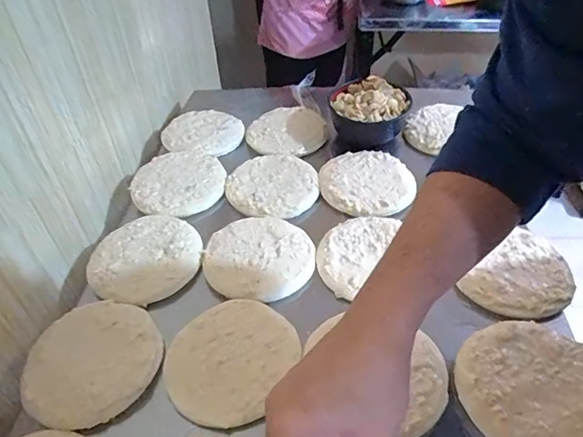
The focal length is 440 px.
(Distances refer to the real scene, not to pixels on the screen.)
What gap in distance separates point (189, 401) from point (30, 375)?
0.593 ft

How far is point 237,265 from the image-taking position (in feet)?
1.898

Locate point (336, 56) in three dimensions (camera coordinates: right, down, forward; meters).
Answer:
(0.172, -0.613, 1.668)

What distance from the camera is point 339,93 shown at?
81.4 centimetres

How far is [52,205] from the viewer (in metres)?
0.576

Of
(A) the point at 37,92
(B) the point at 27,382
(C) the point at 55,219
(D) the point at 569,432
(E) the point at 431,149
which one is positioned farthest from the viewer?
(E) the point at 431,149

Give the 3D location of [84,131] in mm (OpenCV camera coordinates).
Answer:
(-320, -135, 681)

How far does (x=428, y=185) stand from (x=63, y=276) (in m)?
0.502

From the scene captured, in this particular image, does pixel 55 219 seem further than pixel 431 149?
No

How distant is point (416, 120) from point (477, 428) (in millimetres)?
544

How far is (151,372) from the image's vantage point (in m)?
0.474

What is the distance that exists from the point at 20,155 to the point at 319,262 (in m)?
0.384

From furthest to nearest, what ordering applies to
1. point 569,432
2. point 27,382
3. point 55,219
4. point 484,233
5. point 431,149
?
point 431,149 → point 55,219 → point 27,382 → point 569,432 → point 484,233

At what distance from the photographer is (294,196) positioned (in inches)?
26.88

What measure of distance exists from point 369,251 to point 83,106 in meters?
0.474

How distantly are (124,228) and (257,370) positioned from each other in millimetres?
293

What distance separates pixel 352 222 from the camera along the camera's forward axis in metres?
0.638

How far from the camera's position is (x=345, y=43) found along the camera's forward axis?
1.650m

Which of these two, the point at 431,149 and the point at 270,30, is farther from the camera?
the point at 270,30

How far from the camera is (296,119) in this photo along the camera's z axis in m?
0.844

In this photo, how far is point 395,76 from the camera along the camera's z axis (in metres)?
1.933

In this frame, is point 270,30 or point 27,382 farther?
point 270,30

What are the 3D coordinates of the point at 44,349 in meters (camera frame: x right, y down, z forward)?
(-0.280, 0.149, 0.500)
